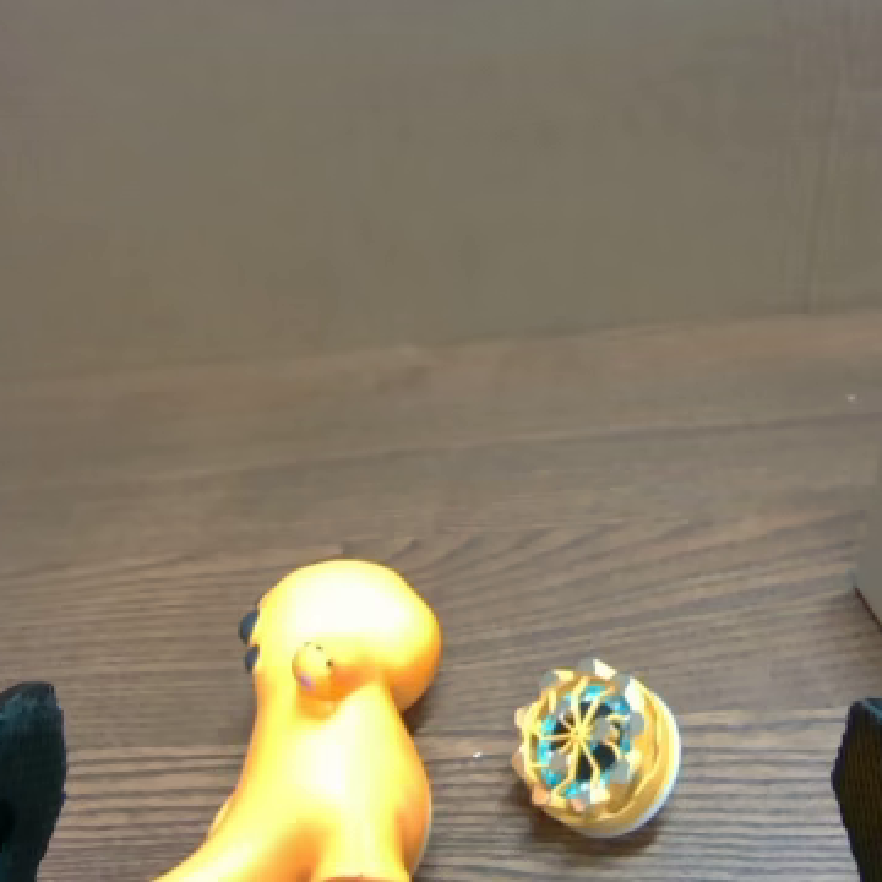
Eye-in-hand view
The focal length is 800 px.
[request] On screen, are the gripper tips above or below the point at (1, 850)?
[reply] The gripper tips appear above the point at (1, 850) in the photo.
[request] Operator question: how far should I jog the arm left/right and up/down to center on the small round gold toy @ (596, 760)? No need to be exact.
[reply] Depth aside, aligning with the small round gold toy @ (596, 760) needs a move of 44 mm to the right and 124 mm down.
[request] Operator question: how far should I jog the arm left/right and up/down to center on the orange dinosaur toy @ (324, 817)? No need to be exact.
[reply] Depth aside, aligning with the orange dinosaur toy @ (324, 817) needs a move of 33 mm to the left and 103 mm down.
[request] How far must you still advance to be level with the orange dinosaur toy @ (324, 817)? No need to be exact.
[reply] For the fingertips to be even with the orange dinosaur toy @ (324, 817), the arm must advance 69 mm.
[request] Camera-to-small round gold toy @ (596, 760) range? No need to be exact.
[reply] The z-distance from the camera to the small round gold toy @ (596, 760) is 245 mm.
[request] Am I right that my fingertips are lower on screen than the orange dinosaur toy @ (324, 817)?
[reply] No.
